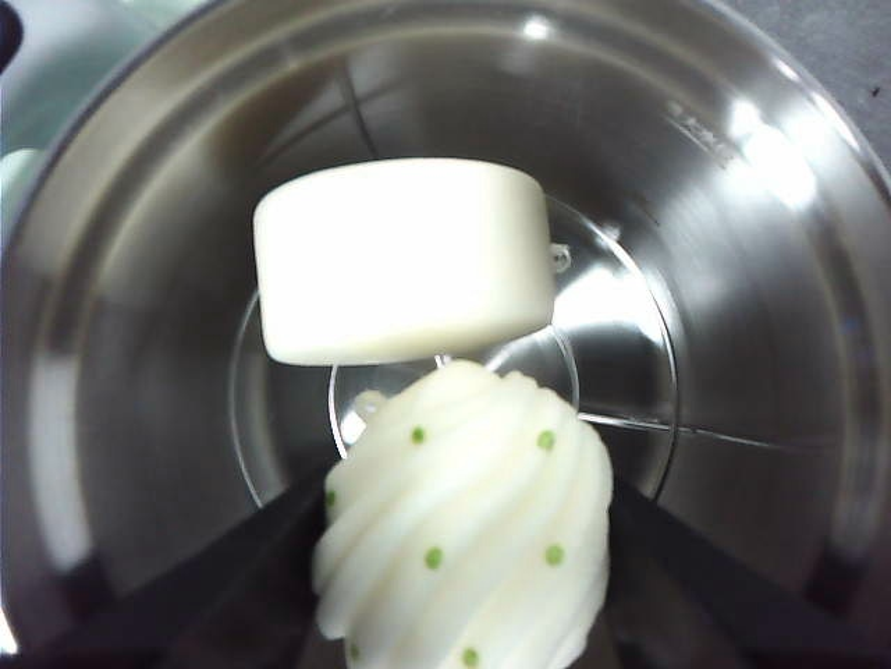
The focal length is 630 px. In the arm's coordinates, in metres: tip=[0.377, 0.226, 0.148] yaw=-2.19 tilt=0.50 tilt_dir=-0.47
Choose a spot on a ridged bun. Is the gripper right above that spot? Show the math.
Ridged bun: at (467, 535)
Where the gripper would land: (461, 483)
Error right in the image ~ 0.003 m
Error up in the image ~ -0.004 m
Image right, in the arm's axes = (cos(yaw), sin(yaw)) = (cos(-2.19), sin(-2.19)) = (-0.580, -0.814)
Image up, in the arm's axes = (-sin(yaw), cos(yaw)) = (0.814, -0.580)
Move = error right * image right + error up * image up = 0.003 * (-0.580, -0.814) + (-0.004) * (0.814, -0.580) = (-0.005, 0.000) m
Target = tip + move = (0.377, 0.226) + (-0.005, 0.000) = (0.372, 0.226) m
Length of the move = sqrt((-0.005)**2 + 0.000**2) = 0.005 m
Lined up (within 0.02 m)? 0.005 < 0.02, so yes
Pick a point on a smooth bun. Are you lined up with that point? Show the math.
Smooth bun: at (405, 257)
Where the gripper would land: (461, 483)
Error right in the image ~ -0.009 m
Error up in the image ~ 0.040 m
Image right, in the arm's axes = (cos(yaw), sin(yaw)) = (cos(-2.19), sin(-2.19)) = (-0.580, -0.814)
Image up, in the arm's axes = (-sin(yaw), cos(yaw)) = (0.814, -0.580)
Move = error right * image right + error up * image up = -0.009 * (-0.580, -0.814) + 0.040 * (0.814, -0.580) = (0.038, -0.016) m
Target = tip + move = (0.377, 0.226) + (0.038, -0.016) = (0.415, 0.210) m
Length of the move = sqrt(0.038**2 + (-0.016)**2) = 0.041 m
Lined up (within 0.02 m)? 0.041 >= 0.02, so no
